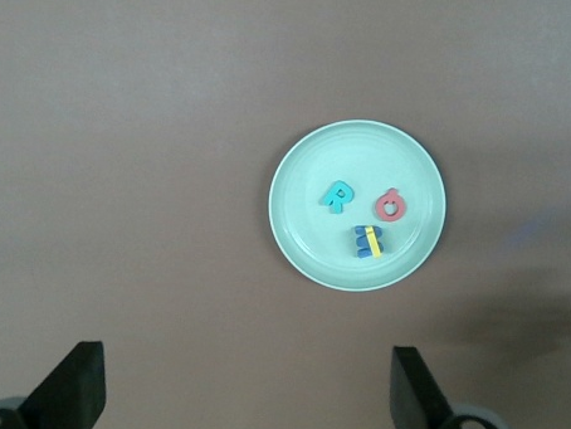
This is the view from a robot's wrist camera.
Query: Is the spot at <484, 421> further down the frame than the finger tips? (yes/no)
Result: yes
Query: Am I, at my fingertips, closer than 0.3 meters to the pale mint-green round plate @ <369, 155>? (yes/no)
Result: no
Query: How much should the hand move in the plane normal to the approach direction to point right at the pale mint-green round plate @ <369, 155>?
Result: 0.113 meters right and 0.063 meters up
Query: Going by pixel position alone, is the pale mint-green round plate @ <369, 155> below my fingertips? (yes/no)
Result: no
